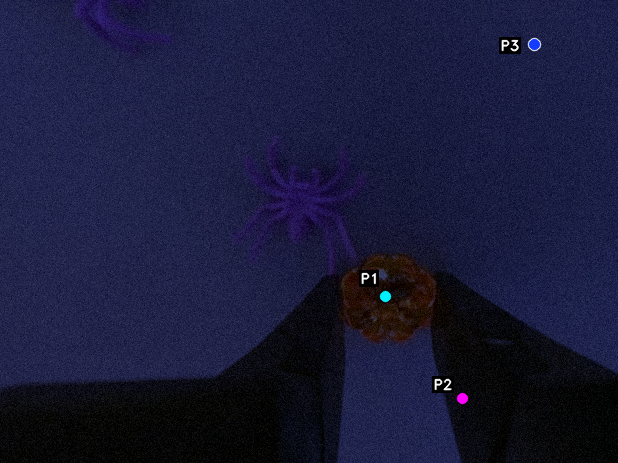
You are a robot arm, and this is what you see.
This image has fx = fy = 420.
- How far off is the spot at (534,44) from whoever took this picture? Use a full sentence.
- The distance between the camera and the spot at (534,44) comes out to 7.8 cm.
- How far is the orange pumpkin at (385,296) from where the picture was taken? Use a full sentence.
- In camera coordinates, the orange pumpkin at (385,296) has a depth of 10.5 cm.
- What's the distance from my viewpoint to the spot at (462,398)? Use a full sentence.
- The photo places the spot at (462,398) at a depth of 7.9 cm.
